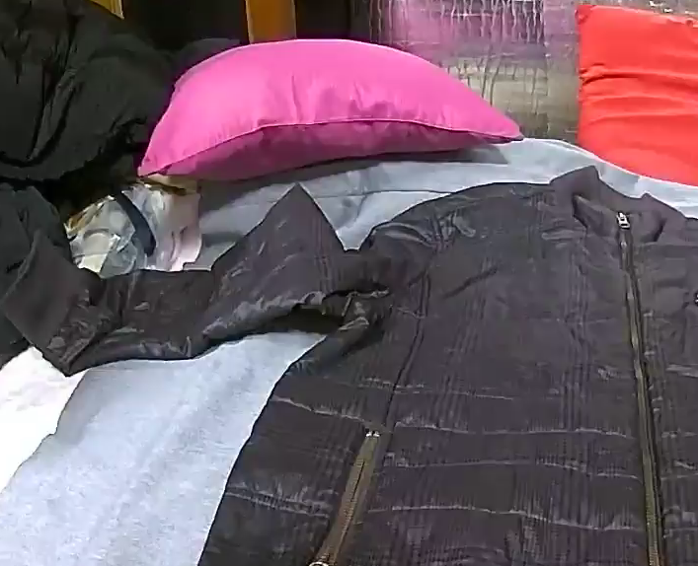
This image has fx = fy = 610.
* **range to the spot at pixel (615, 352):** 16.0in
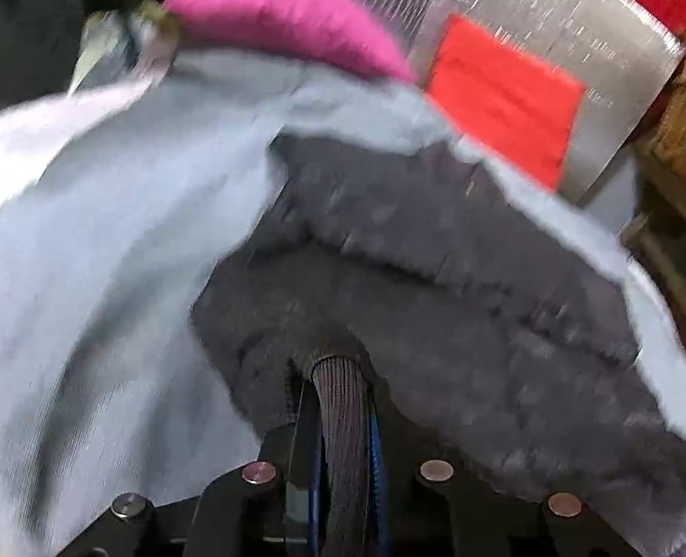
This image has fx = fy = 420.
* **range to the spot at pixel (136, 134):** 16.8in
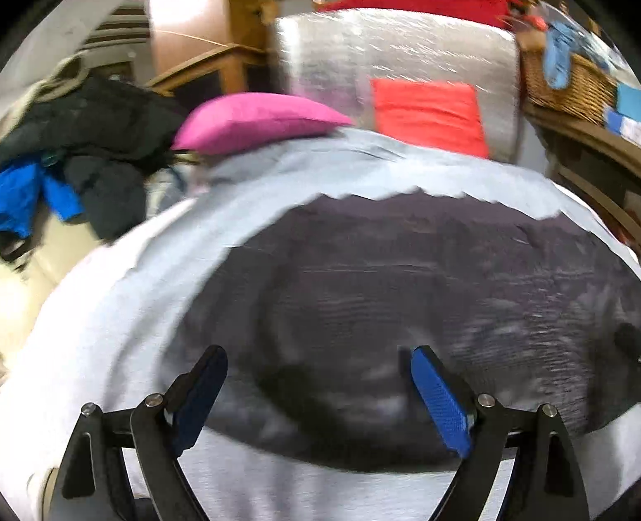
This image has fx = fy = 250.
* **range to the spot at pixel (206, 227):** 15.8in
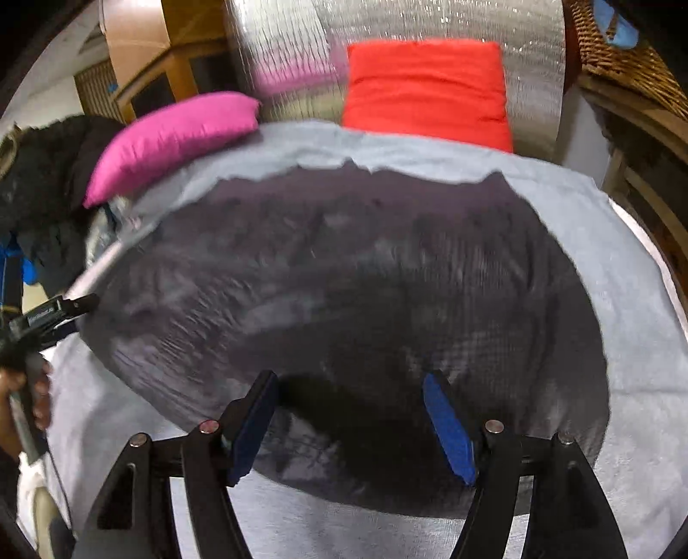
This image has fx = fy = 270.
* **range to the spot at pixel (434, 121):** 17.5in
